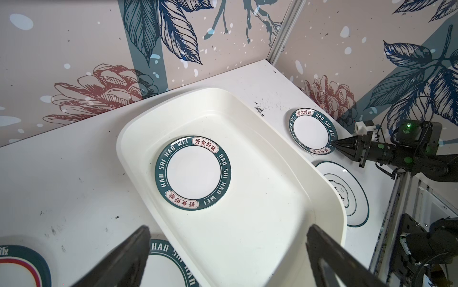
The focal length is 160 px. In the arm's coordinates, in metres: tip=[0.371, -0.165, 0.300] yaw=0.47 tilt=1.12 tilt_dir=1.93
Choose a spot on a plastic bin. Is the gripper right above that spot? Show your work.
Plastic bin: pixel (247, 236)
Going straight down, the gripper lands at: (194, 259)
Offset right in the image: about 0.113 m
Offset up in the image: about 0.040 m
Image right, in the arm's axes = (cos(yaw), sin(yaw)) = (cos(0.47), sin(0.47)) = (0.892, 0.453)
Image up, in the arm's axes = (-sin(yaw), cos(yaw)) = (-0.453, 0.892)
Move = offset right * image right + offset up * image up = 0.113 * (0.892, 0.453) + 0.040 * (-0.453, 0.892) = (0.083, 0.087) m
New position = tip + move = (0.371, -0.165) + (0.083, 0.087) = (0.454, -0.078) m
Distance to move = sqrt(0.083^2 + 0.087^2) = 0.120 m
Lined up (within 0.02 m)? 0.120 >= 0.02, so no
